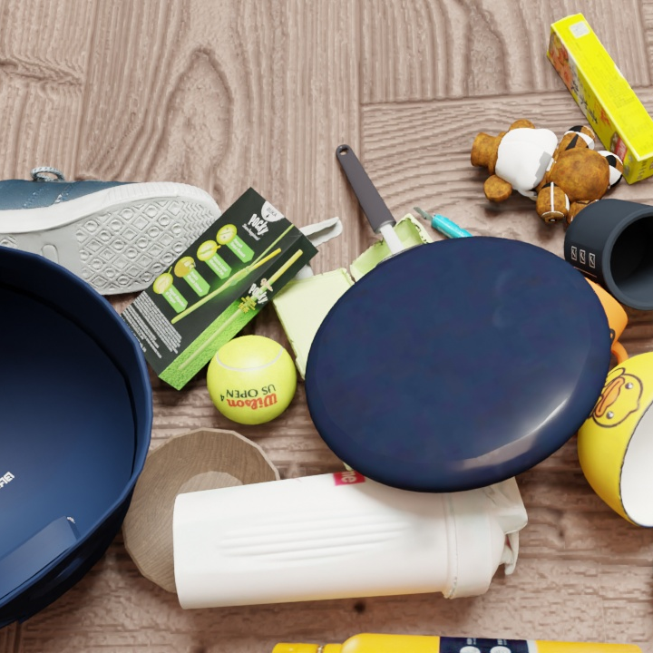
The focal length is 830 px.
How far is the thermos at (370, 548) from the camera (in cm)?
53.8
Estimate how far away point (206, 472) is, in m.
0.583
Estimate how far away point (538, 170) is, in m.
0.625
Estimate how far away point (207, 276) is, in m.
0.625
